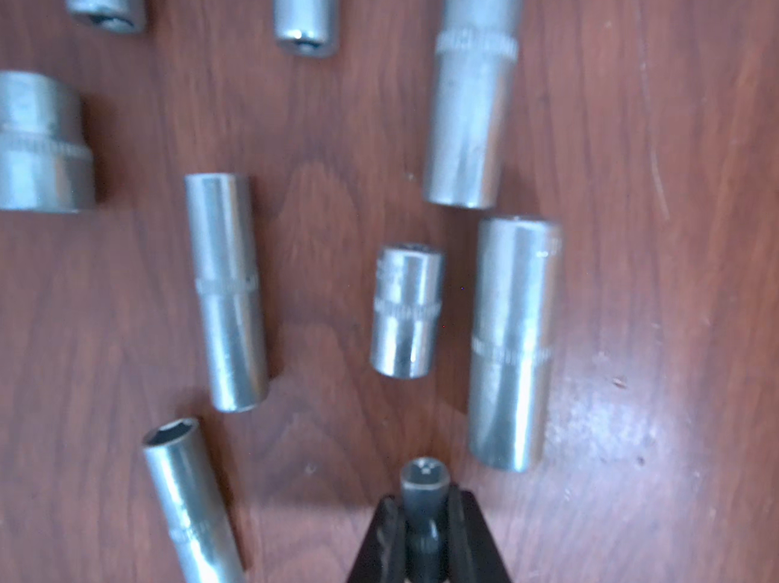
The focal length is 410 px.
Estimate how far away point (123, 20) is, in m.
0.077
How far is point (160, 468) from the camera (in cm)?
9.1
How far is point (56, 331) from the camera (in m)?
0.096
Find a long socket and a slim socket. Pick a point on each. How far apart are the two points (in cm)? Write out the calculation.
Long socket: pixel (520, 243), depth ≈ 7.7 cm
Slim socket: pixel (218, 213), depth ≈ 8.1 cm
Gap in the image plane ≈ 6.0 cm
Depth gap = 8.1 − 7.7 = 0.4 cm
Distance = √(gap in the image plane² + depth gap²) = √(6.0² + 0.4²) = 6.0 cm
